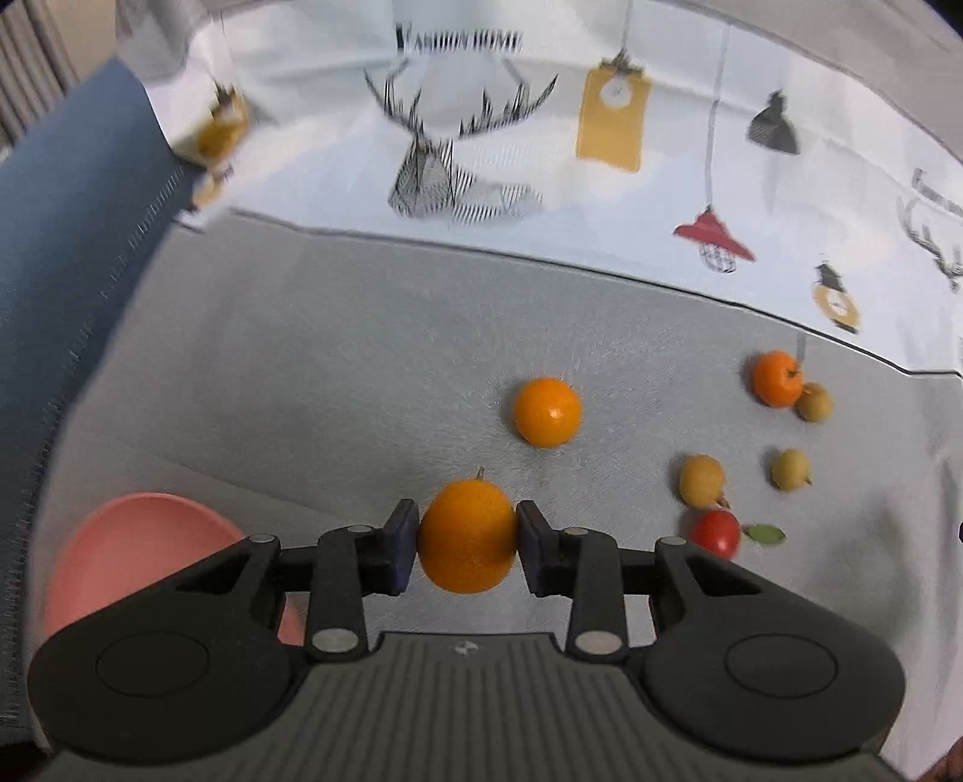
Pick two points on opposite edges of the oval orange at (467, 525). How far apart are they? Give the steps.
Physical span: about 3.7 cm
Opposite edges: (467, 479), (467, 594)
Span in pixels = 594 - 479 = 115 px
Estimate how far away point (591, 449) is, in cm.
25.7
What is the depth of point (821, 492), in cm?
23.9
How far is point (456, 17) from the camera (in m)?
0.289
